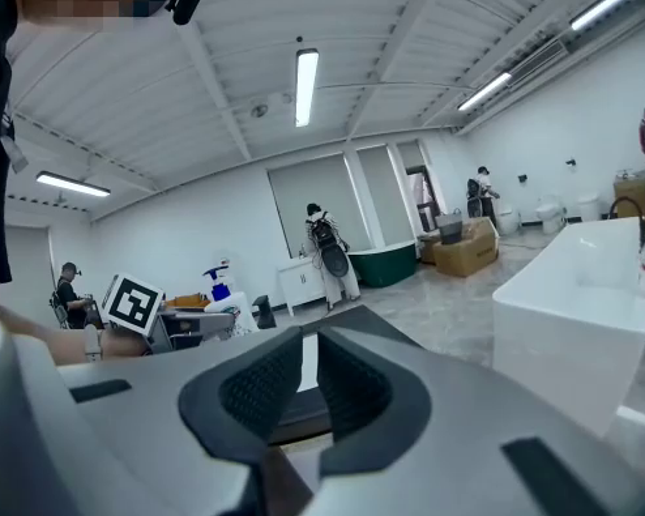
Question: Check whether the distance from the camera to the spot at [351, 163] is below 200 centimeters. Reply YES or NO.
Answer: NO

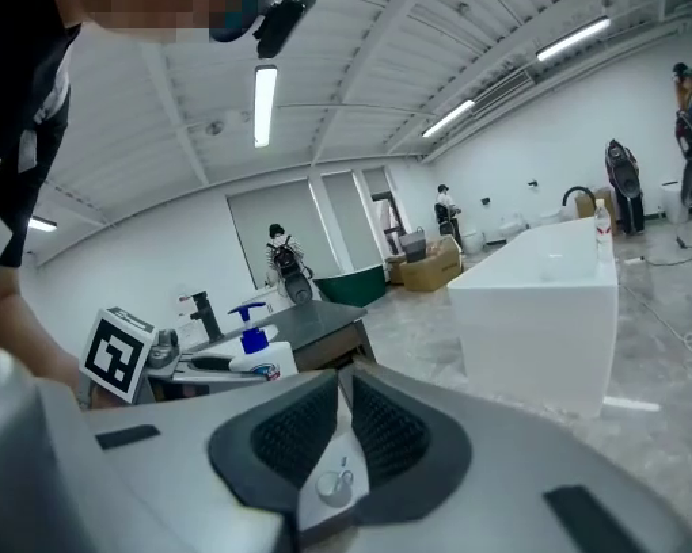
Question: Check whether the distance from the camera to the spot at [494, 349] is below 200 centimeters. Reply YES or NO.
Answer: YES

